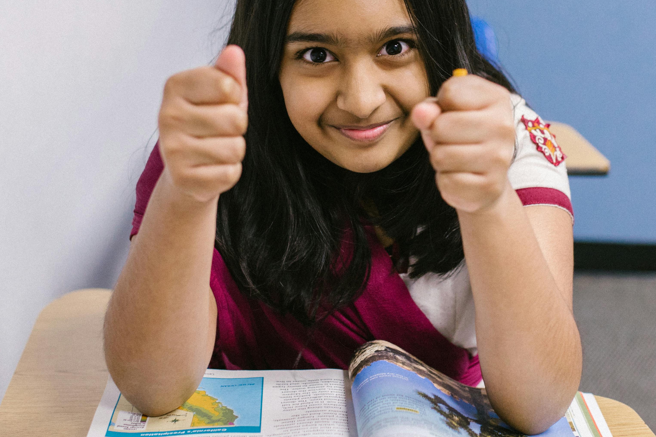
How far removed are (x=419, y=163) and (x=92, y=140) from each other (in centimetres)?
72

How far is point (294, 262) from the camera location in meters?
0.98

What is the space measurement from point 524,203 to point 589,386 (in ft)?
4.77

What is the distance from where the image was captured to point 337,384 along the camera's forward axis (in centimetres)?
85

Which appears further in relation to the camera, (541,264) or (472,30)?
(472,30)

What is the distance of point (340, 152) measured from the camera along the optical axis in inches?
35.9

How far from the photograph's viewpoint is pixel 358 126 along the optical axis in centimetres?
89

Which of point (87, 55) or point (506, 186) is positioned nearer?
point (506, 186)

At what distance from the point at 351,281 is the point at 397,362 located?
16 centimetres

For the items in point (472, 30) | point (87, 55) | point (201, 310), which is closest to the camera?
point (201, 310)

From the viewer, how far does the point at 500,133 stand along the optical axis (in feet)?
2.32

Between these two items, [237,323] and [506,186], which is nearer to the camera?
[506,186]

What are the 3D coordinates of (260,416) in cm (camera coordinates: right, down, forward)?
(-5, 16, 79)

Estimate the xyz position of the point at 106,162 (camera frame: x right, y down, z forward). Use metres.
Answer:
(-0.36, -0.09, 1.63)

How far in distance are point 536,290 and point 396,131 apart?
0.69 ft

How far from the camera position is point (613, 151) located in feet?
9.01

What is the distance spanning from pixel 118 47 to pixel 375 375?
1056 millimetres

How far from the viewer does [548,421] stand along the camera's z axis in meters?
0.79

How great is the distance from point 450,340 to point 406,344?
0.05m

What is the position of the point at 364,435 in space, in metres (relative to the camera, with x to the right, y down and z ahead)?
(0.03, 0.16, 0.72)

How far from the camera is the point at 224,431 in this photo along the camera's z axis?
77cm

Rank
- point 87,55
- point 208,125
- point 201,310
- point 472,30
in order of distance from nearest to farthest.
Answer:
point 208,125 → point 201,310 → point 472,30 → point 87,55

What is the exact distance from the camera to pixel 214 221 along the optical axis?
31.1 inches
